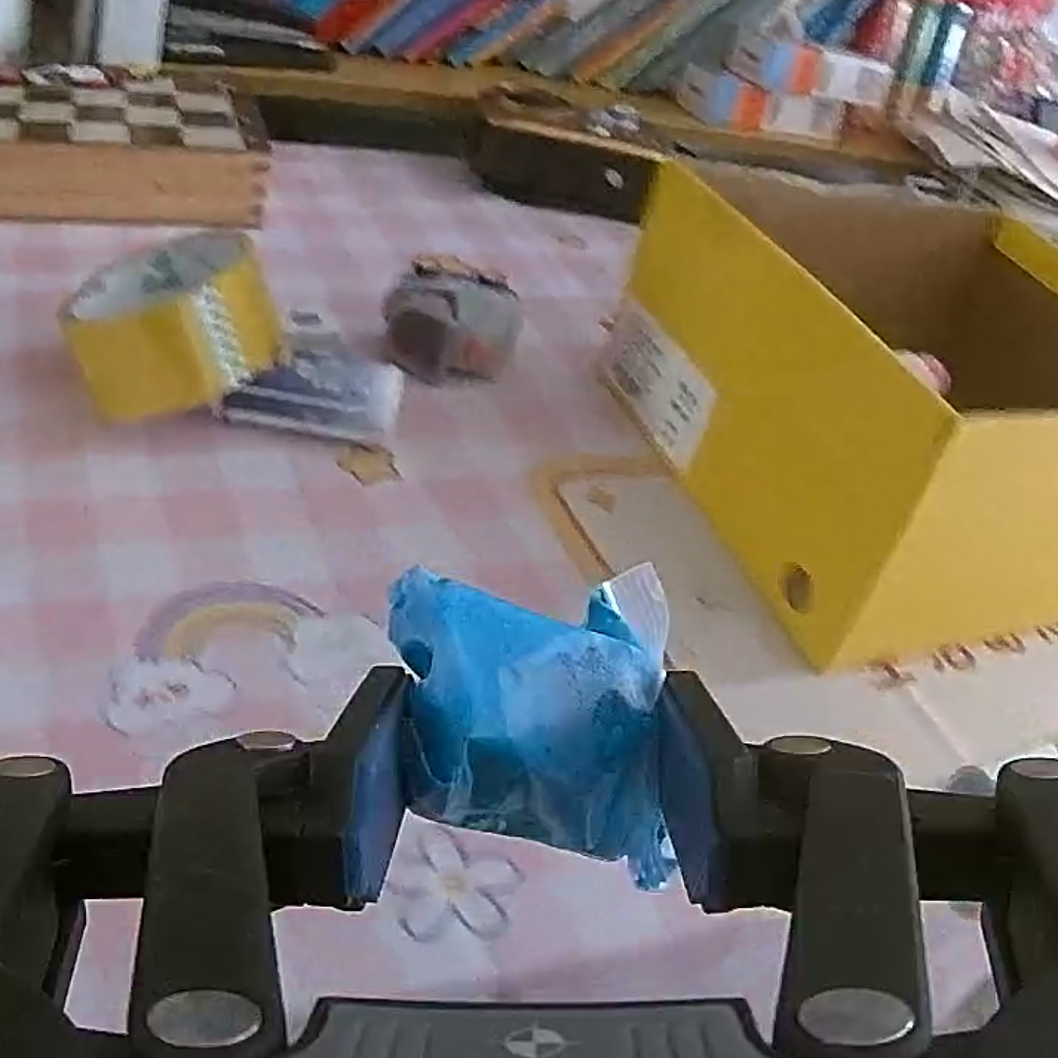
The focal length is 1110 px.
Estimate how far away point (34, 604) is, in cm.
33.4
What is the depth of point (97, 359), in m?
0.40
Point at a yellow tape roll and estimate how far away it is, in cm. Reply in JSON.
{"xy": [177, 331], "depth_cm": 39.3}
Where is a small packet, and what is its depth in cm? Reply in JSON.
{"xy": [318, 391], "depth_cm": 43.1}
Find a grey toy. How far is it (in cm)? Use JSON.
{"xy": [451, 324], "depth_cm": 49.1}
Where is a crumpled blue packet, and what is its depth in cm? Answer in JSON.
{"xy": [533, 717], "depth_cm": 13.4}
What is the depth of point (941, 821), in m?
0.09
